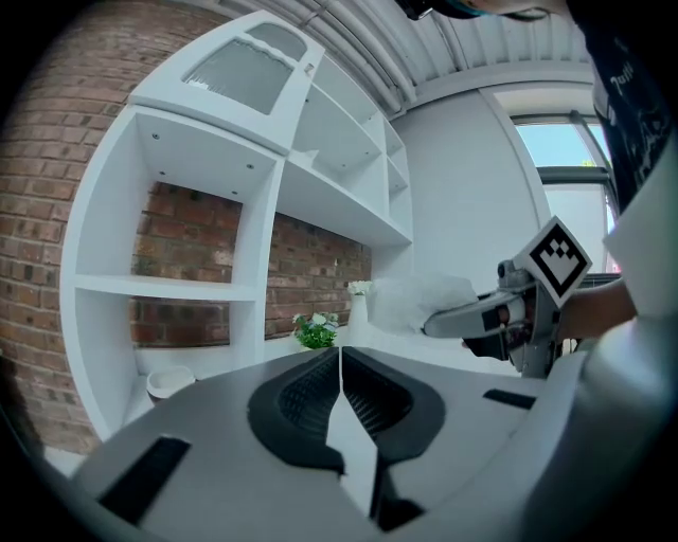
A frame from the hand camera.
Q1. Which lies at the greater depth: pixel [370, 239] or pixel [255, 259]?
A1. Pixel [370, 239]

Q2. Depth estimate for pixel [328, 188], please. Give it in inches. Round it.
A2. 14 inches

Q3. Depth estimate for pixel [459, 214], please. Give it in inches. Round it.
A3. 33 inches

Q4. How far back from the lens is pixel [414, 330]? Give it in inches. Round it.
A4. 6 inches

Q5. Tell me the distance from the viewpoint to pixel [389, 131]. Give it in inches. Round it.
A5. 27 inches

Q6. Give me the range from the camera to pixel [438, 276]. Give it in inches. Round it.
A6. 6 inches

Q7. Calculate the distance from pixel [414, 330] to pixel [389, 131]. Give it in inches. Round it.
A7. 40 inches

